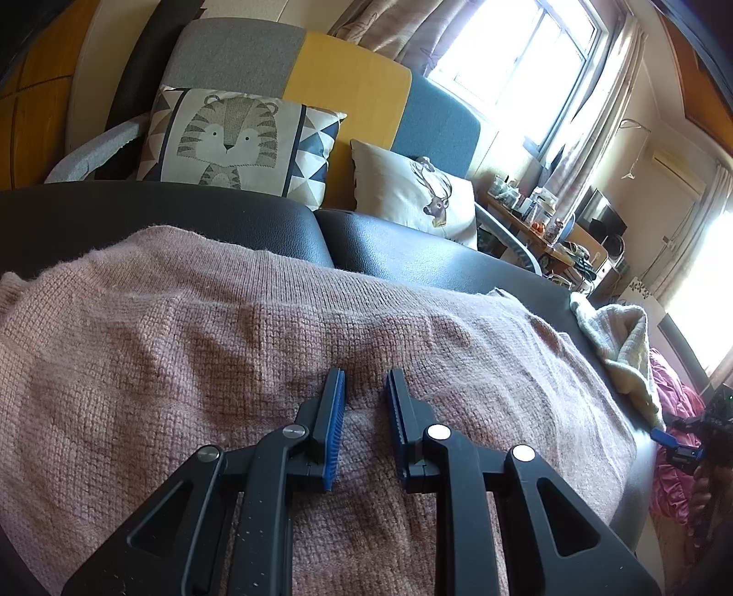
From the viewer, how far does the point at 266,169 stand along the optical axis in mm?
584

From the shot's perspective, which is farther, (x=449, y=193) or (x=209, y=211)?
(x=449, y=193)

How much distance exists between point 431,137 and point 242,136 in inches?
24.93

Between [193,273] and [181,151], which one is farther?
[181,151]

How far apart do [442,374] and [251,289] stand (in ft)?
0.346

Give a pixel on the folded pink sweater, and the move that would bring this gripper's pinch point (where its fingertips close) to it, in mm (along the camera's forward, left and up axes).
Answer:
(229,349), offset (-24, 54, 18)

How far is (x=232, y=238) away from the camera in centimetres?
22.2

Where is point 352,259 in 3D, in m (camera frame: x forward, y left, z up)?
(0.277, 0.009, 0.048)

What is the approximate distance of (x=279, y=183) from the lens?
61.1cm

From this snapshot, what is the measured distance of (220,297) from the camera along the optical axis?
12.5 centimetres

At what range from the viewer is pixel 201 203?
243 mm

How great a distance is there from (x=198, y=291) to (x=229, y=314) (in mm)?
25

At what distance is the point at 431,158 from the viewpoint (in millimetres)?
878

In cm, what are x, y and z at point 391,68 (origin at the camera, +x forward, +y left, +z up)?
(65.7, -9.8, 76.4)

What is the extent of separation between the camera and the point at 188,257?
0.135 metres

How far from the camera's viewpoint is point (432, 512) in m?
0.090

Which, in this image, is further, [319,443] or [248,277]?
[248,277]

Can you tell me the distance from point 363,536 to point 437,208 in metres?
0.846
